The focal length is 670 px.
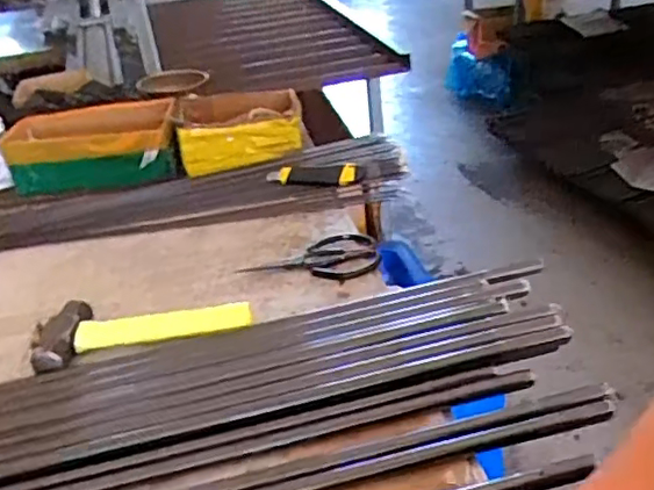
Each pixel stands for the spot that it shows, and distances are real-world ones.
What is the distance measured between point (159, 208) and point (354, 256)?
35.0cm

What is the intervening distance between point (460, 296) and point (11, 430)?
483 mm

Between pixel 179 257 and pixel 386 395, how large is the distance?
16.29 inches

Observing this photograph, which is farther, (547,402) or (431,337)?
(431,337)

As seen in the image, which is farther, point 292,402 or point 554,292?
point 554,292

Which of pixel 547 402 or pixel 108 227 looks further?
pixel 108 227

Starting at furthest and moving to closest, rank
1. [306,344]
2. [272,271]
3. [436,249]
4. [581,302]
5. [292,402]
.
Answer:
[436,249] > [581,302] > [272,271] > [306,344] > [292,402]

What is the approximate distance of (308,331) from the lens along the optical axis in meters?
0.756

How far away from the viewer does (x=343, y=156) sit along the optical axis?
44.88 inches

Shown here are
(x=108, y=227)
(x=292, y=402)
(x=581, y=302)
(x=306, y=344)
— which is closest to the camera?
(x=292, y=402)

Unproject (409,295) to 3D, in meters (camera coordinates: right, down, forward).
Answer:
(0.099, 0.060, 0.801)

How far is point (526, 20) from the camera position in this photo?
2.683 metres

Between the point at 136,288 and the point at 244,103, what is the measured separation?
1.562 feet

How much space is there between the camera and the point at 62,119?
47.41 inches

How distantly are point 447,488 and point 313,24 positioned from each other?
1.614 meters

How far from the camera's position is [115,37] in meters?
2.108

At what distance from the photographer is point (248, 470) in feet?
2.006

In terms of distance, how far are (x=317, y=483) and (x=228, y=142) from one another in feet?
2.238

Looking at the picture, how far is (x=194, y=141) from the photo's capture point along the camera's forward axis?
1124 mm

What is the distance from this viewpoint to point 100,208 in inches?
42.90

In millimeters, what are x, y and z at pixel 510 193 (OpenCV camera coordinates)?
(692, -195, 2498)

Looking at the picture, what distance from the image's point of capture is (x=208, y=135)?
3.697ft

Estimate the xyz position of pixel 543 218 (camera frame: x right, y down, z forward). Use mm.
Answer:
(783, -95, 2389)
